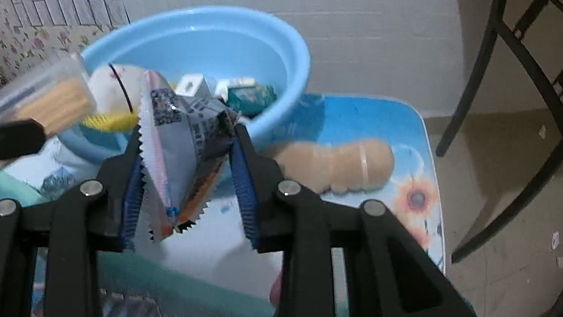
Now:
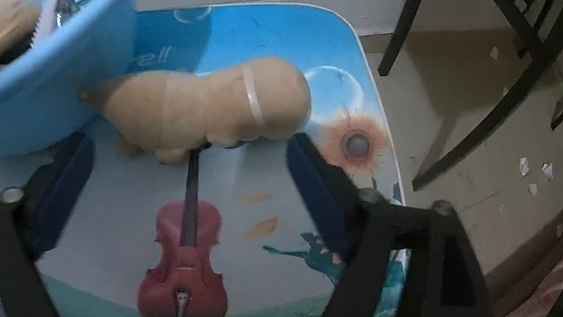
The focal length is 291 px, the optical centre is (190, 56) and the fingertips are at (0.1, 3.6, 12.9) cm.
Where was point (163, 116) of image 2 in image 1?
[311, 170]
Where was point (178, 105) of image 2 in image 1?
[320, 163]
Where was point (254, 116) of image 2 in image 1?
[363, 175]
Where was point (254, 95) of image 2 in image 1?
[365, 161]
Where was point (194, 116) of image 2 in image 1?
[328, 171]
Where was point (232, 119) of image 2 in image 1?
[350, 175]
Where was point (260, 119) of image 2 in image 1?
[366, 177]
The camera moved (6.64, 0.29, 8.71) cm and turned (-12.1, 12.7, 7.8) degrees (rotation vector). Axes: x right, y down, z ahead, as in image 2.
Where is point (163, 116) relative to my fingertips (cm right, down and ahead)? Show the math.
Match in image 1: (311, 170)
Lens distortion: too large to triangulate
Depth: about 14.1 cm
Right of the camera = (x - centre x) * depth / focal length = (163 - 190) * 14.1 / 291 = -1.3 cm
Down from the camera = (y - centre y) * depth / focal length = (116 - 56) * 14.1 / 291 = 2.9 cm
Offset = (right, down, depth) - fingertips = (-1.3, 2.9, 14.1) - (0.1, 3.6, 12.9) = (-1.4, -0.7, 1.2) cm
Between the fingers? maybe
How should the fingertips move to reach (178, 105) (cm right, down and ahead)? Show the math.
Match in image 1: (320, 163)
Lens distortion: too large to triangulate
Depth: about 14.2 cm
Right of the camera = (x - centre x) * depth / focal length = (178 - 190) * 14.2 / 291 = -0.6 cm
Down from the camera = (y - centre y) * depth / focal length = (105 - 56) * 14.2 / 291 = 2.4 cm
Offset = (right, down, depth) - fingertips = (-0.6, 2.4, 14.2) - (0.1, 3.6, 12.9) = (-0.7, -1.2, 1.3) cm
Between the fingers? no
